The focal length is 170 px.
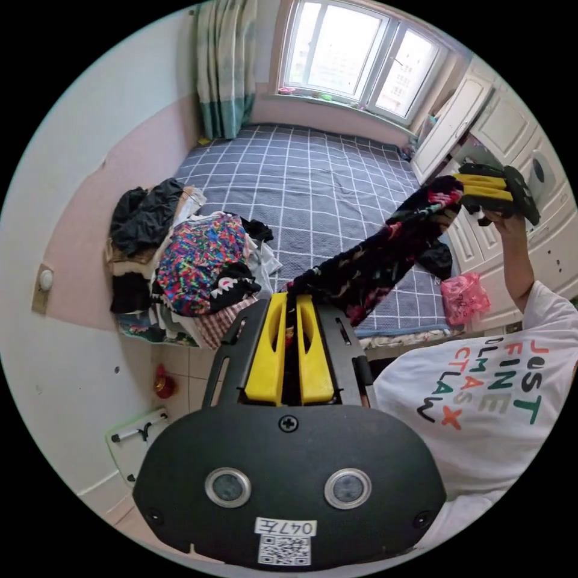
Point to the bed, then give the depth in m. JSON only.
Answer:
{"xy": [312, 174], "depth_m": 1.085}

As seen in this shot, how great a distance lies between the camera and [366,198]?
110.0 centimetres

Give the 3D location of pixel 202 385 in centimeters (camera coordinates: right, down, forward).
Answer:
(-66.8, 68.3, 105.4)

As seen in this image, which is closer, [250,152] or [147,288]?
[147,288]

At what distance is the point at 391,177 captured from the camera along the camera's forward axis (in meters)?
1.247

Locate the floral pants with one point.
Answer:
[386, 253]

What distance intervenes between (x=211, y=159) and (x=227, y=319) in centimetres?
133.9

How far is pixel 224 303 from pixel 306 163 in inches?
49.36

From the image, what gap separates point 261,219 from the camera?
91.7 cm

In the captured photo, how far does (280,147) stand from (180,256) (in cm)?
132.2

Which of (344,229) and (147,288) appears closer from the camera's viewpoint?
(147,288)

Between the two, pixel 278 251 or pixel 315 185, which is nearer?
pixel 278 251

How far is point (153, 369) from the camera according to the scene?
3.041ft

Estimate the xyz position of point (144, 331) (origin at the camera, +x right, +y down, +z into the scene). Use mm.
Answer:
(-761, 193, 664)

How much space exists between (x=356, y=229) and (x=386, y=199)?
1.702ft

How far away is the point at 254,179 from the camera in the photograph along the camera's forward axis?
100.2 cm

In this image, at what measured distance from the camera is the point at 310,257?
0.897 meters

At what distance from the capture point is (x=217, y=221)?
0.667 meters

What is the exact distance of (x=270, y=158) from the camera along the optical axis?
1.092 metres
